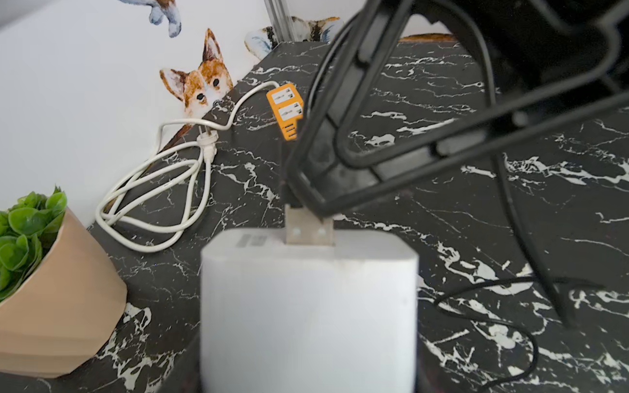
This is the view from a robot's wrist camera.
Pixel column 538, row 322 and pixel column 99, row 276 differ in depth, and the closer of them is pixel column 538, row 322.
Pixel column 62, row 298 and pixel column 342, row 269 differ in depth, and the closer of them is pixel column 342, row 269.
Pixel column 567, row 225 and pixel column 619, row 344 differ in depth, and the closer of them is pixel column 619, row 344.
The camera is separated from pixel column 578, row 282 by 10.9 in.
